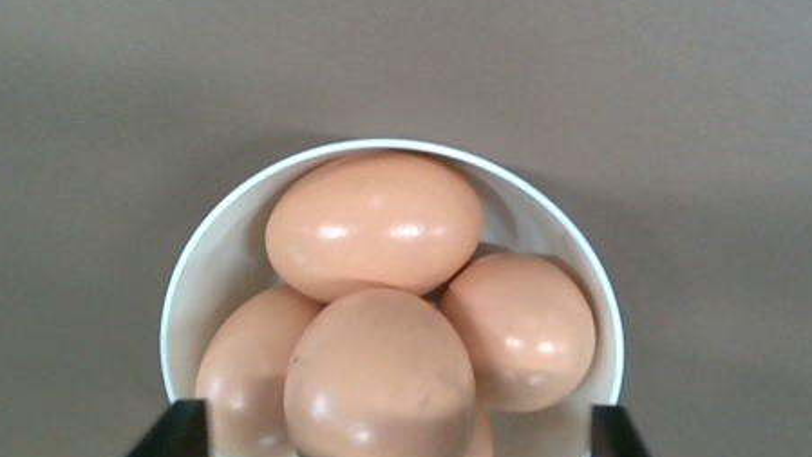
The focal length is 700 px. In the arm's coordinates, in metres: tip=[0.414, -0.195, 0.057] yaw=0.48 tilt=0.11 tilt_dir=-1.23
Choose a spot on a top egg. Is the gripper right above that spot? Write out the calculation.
Top egg: at (380, 396)
Spot straight below the gripper: (405, 423)
Error right in the image: about -0.004 m
Error up in the image: about 0.011 m
Image right, in the arm's axes = (cos(yaw), sin(yaw)) = (cos(0.48), sin(0.48)) = (0.887, 0.462)
Image up, in the arm's axes = (-sin(yaw), cos(yaw)) = (-0.462, 0.887)
Move = error right * image right + error up * image up = -0.004 * (0.887, 0.462) + 0.011 * (-0.462, 0.887) = (-0.009, 0.008) m
Goal = tip + move = (0.414, -0.195) + (-0.009, 0.008) = (0.405, -0.187) m
Distance to move = sqrt((-0.009)^2 + 0.008^2) = 0.012 m
Lined up (within 0.02 m)? 0.012 < 0.02, so yes
